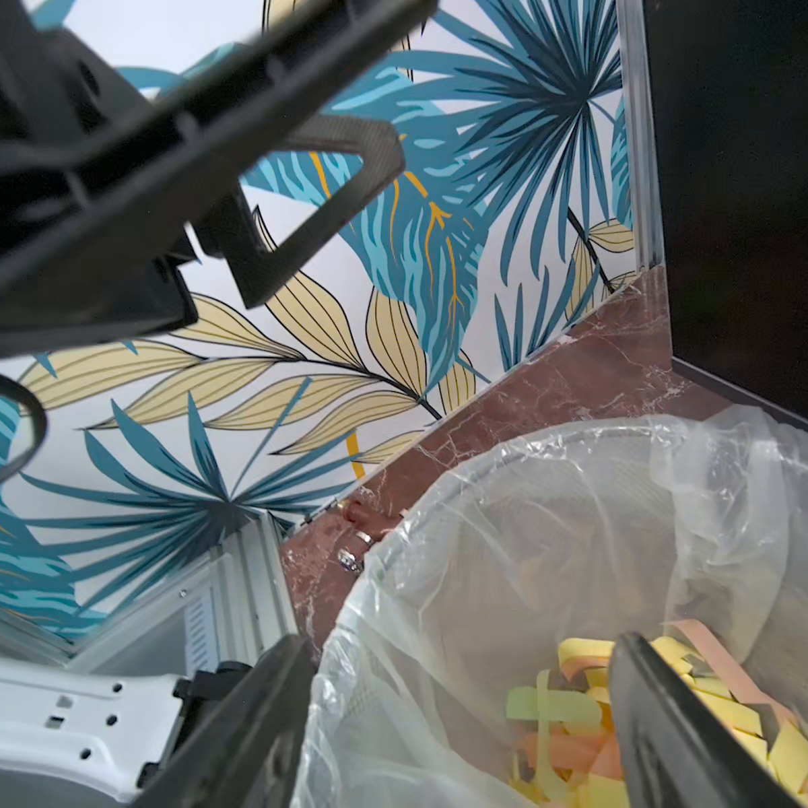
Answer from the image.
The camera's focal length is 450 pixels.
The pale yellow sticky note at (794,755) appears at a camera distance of twenty-six centimetres.
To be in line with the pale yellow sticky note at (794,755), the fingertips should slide nineteen centimetres to the right.
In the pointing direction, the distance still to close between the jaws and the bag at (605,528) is thirteen centimetres.
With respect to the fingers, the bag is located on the right.
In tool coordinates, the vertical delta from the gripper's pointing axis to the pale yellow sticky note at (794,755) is twenty centimetres down.
